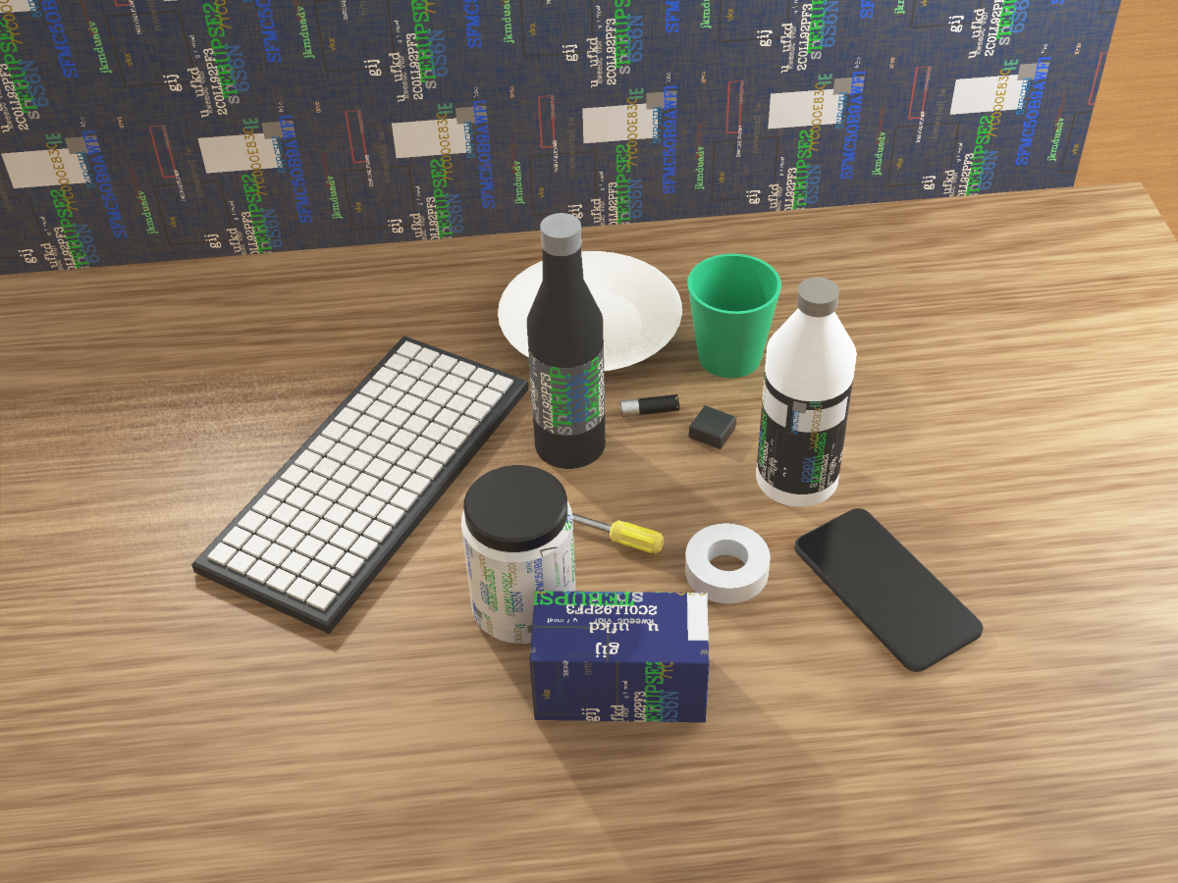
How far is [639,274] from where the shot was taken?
1399mm

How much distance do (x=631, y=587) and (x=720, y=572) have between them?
0.070 m

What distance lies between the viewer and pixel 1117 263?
1.421 meters

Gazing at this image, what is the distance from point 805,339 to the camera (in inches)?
43.57

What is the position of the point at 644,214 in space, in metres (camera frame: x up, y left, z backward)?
(0.254, -0.062, -1.675)

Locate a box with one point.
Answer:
(619, 656)

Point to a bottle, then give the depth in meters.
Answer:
(806,400), 1.129 meters

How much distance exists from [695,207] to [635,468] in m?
0.519

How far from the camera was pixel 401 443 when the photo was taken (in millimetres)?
1251

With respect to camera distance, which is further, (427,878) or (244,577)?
(244,577)

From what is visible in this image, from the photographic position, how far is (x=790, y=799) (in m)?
1.028

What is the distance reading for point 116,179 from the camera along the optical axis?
156.9 centimetres

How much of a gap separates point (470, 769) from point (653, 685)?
142 millimetres

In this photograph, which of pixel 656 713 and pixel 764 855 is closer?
pixel 764 855

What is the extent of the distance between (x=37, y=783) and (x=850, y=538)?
628 mm

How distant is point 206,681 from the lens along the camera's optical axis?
1.107 metres

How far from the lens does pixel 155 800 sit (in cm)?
103.9

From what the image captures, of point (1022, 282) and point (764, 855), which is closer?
point (764, 855)

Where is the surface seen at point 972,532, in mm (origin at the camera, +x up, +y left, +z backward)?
(-72, -305, -1192)
